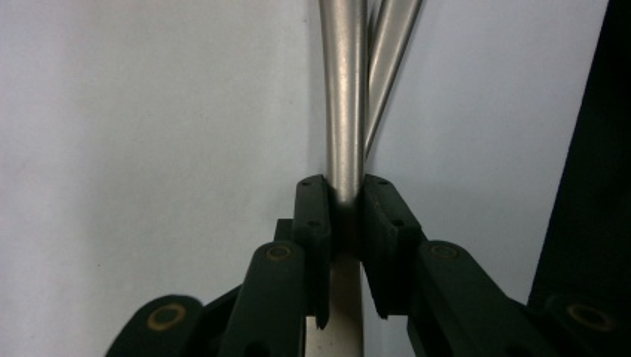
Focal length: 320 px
Point <210, 250> has a depth from the camera of 12 cm.
Point <276, 265> has a depth from the camera of 6 cm.
Point <591, 67> has a depth from the camera of 10 cm.
